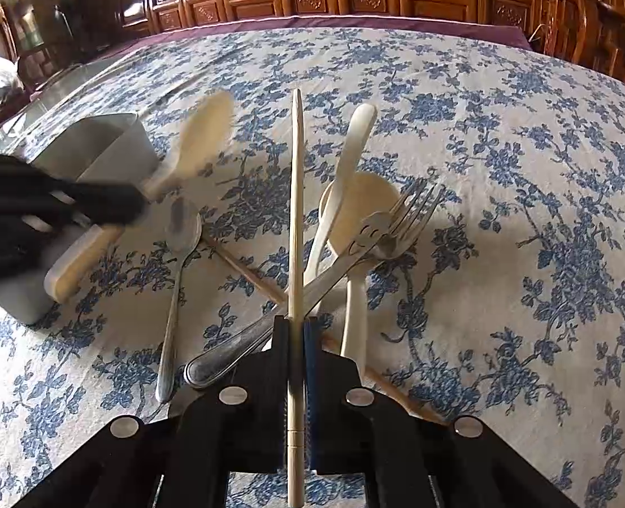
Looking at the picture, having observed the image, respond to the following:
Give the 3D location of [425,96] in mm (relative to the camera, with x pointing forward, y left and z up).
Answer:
(331, -123, 166)

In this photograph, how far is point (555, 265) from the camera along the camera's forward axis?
0.19 m

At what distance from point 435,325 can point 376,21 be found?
105.4cm

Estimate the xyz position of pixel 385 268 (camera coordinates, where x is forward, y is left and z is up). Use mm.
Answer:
(204, -43, -9)

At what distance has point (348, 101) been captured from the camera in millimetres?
336

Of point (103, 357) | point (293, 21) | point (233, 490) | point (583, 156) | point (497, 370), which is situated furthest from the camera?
point (293, 21)

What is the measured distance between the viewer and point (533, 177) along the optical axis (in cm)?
23.8

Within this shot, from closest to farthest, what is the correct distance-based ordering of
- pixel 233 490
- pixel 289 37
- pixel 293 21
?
1. pixel 233 490
2. pixel 289 37
3. pixel 293 21

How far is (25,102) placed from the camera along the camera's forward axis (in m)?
1.22

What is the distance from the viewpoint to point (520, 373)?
0.15 metres

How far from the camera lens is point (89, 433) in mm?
151

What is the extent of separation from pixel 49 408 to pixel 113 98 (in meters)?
0.50

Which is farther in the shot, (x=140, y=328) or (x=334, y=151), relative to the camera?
(x=334, y=151)

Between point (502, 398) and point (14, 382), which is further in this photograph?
point (14, 382)

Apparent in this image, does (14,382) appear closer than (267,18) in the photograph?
Yes

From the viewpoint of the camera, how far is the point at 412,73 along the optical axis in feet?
1.22

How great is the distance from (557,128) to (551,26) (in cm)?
64.8

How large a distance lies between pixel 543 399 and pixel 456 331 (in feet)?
0.21

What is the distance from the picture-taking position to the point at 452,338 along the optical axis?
0.559ft

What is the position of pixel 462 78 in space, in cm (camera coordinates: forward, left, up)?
(35.8, -18.6, 21.2)

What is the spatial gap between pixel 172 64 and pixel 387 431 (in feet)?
2.15

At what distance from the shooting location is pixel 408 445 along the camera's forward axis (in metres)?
0.07

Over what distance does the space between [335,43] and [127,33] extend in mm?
1569
